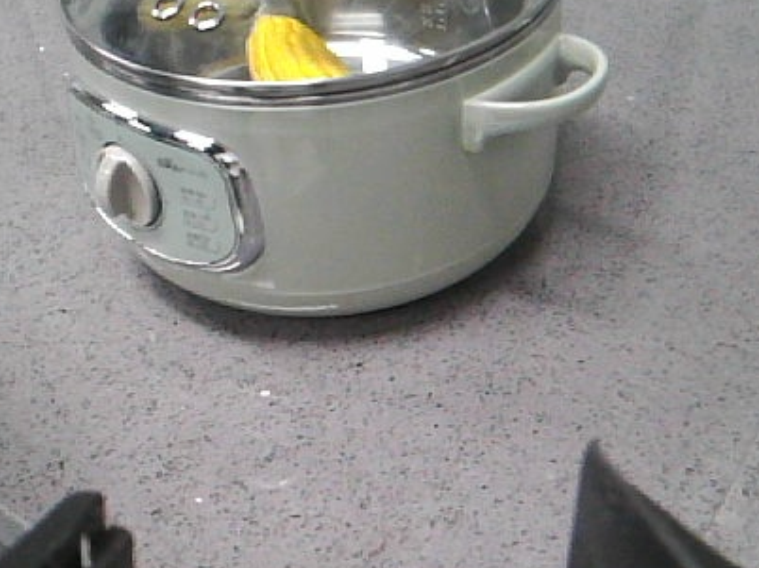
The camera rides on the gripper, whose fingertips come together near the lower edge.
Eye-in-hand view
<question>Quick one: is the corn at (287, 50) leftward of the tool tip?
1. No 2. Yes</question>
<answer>2</answer>
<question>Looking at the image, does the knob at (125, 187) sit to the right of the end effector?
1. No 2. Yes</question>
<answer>1</answer>
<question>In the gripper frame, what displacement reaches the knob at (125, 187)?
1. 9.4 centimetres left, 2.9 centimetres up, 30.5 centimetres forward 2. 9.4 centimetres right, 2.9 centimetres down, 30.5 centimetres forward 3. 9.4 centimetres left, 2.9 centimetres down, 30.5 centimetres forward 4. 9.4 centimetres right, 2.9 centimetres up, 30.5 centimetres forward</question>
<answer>3</answer>
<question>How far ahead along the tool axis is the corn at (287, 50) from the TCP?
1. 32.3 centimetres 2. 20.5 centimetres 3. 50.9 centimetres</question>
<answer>1</answer>
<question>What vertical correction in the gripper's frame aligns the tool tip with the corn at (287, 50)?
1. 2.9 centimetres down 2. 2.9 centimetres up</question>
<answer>2</answer>
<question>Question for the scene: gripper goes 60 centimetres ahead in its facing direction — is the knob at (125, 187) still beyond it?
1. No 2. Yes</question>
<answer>1</answer>
